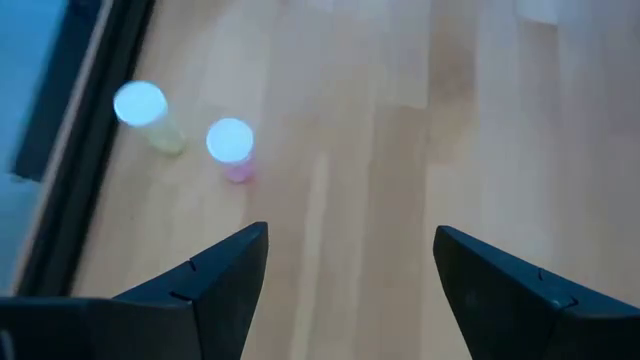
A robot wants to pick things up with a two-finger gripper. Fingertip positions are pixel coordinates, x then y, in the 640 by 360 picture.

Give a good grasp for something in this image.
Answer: [[124, 146], [187, 104]]

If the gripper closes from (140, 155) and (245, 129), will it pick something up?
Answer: No

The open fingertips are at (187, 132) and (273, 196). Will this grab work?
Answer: Yes

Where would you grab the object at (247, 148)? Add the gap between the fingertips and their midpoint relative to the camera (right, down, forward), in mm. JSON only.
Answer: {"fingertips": [[199, 168], [271, 146]], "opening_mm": 48, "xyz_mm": [-57, -17, 214]}

